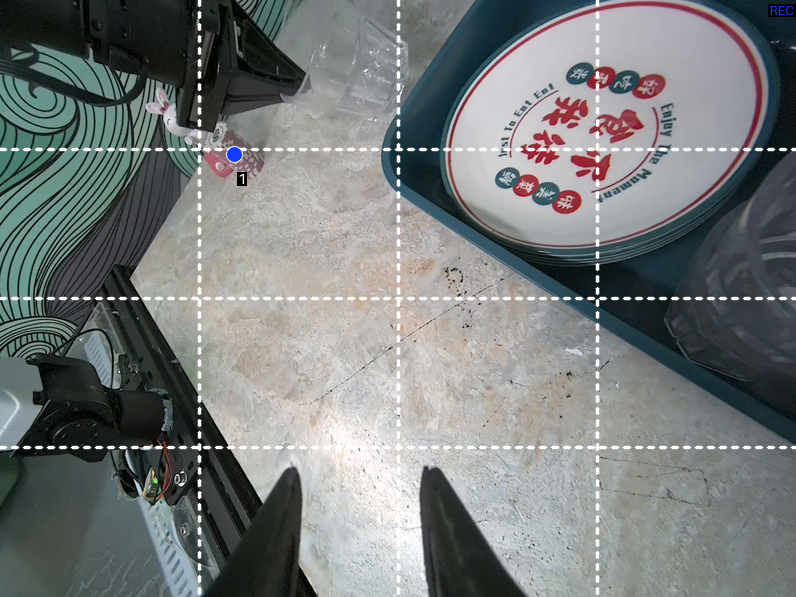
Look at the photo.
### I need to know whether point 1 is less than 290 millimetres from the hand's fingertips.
no

